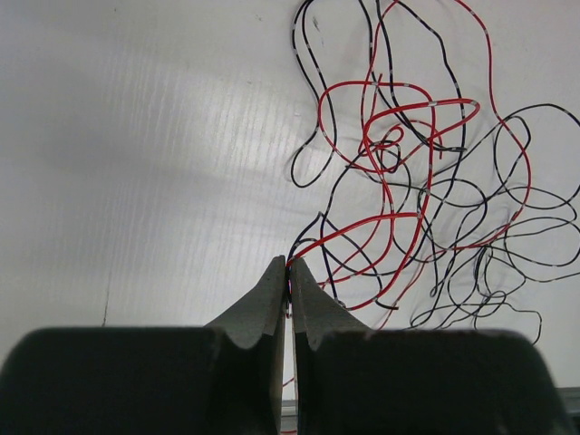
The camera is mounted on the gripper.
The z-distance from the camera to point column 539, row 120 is 27.3 centimeters.
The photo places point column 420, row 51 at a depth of 22.6 centimeters.
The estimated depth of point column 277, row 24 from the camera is 19.7 centimeters.
